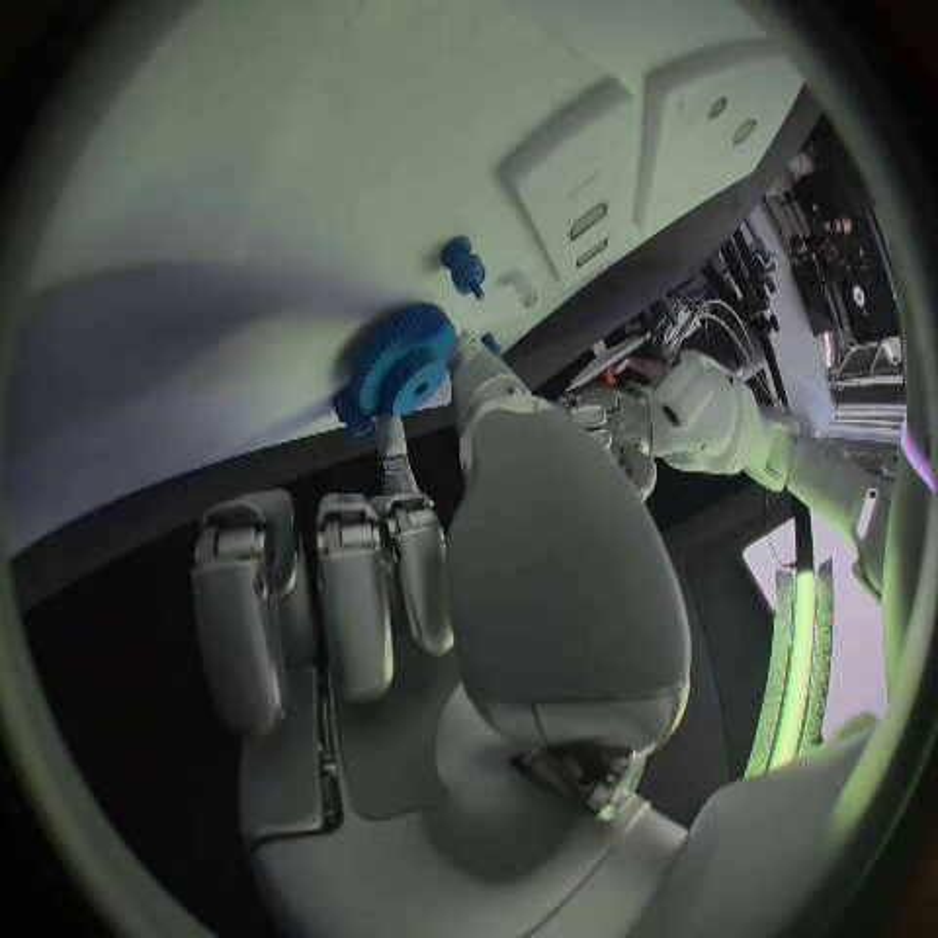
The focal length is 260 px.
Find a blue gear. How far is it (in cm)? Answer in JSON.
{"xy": [401, 362], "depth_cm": 12.1}
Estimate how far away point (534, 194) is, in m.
0.075
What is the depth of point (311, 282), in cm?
6.9
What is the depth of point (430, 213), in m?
0.073
